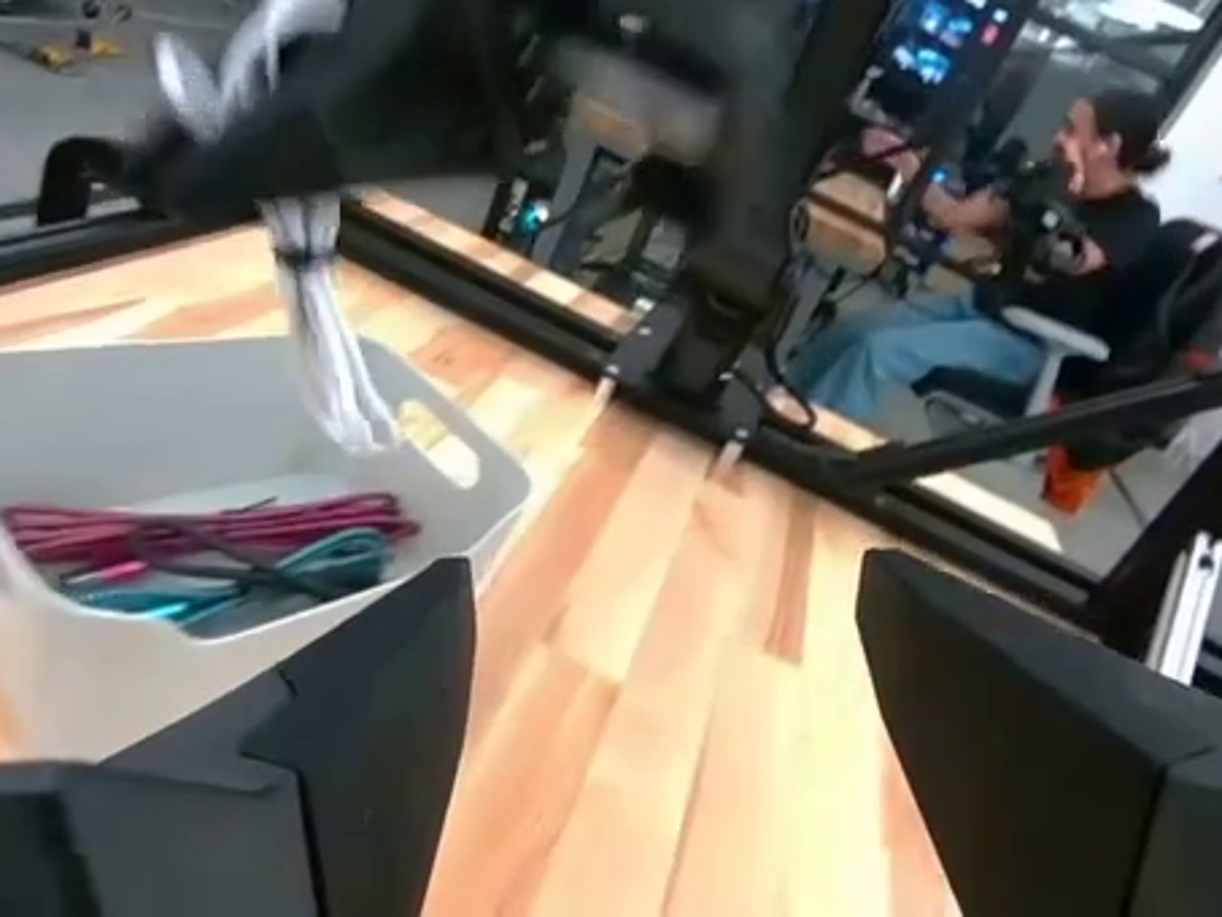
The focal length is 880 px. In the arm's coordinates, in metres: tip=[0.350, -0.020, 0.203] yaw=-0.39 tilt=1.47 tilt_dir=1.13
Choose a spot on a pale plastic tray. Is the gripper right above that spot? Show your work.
Pale plastic tray: at (149, 427)
Spot straight below the gripper: below the image
Error right in the image ≈ -0.139 m
Error up in the image ≈ 0.239 m
Image right, in the arm's axes = (cos(yaw), sin(yaw)) = (cos(-0.39), sin(-0.39)) = (0.925, -0.380)
Image up, in the arm's axes = (-sin(yaw), cos(yaw)) = (0.380, 0.925)
Move = error right × image right + error up × image up = -0.139 × (0.925, -0.380) + 0.239 × (0.380, 0.925) = (-0.038, 0.274) m
New position = tip + move = (0.350, -0.020) + (-0.038, 0.274) = (0.312, 0.254) m
Distance to move = √((-0.038)² + 0.274²) = 0.277 m
Lined up (within 0.02 m)? 0.277 ≥ 0.02, so no
